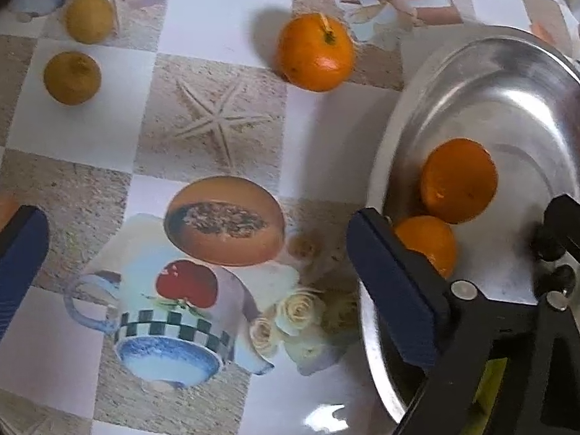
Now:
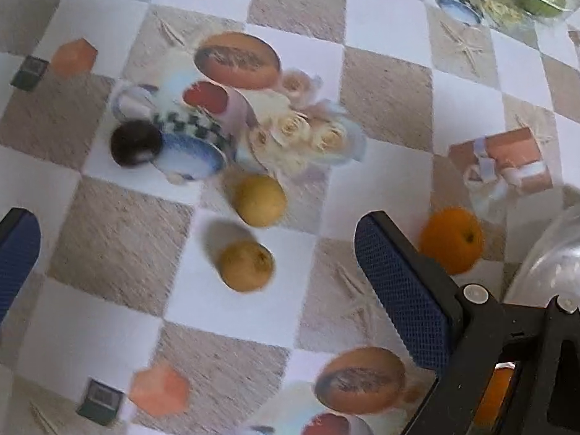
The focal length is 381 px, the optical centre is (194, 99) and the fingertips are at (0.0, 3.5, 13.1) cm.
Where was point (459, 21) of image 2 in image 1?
out of view
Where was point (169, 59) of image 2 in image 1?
out of view
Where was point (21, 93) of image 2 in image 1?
out of view
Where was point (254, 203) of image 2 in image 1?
[77, 19]
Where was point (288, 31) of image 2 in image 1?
out of view
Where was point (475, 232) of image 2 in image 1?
[336, 33]
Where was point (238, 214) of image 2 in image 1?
[74, 38]
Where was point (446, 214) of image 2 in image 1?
[300, 18]
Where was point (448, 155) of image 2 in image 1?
out of view
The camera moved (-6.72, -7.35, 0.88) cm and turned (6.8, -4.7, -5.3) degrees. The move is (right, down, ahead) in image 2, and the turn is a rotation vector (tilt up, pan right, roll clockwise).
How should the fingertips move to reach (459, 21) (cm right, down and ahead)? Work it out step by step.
In image 1: out of view, so can't triangulate
Depth by eye: about 24.2 cm
Right of the camera: about 20.9 cm
Down from the camera: about -6.2 cm
Offset = (right, down, depth) - fingertips = (20.9, -6.2, 24.2) - (0.0, 3.5, 13.1) = (20.9, -9.7, 11.1) cm
Between the fingers? no
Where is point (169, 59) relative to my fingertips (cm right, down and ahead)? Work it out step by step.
In image 1: out of view, so can't triangulate
Depth by eye: about 23.4 cm
Right of the camera = (x - centre x) * depth / focal length = (169 - 194) * 23.4 / 381 = -1.5 cm
Down from the camera = (y - centre y) * depth / focal length = (59 - 99) * 23.4 / 381 = -2.5 cm
Offset = (right, down, depth) - fingertips = (-1.5, -2.5, 23.4) - (0.0, 3.5, 13.1) = (-1.5, -6.0, 10.3) cm
Between the fingers? no
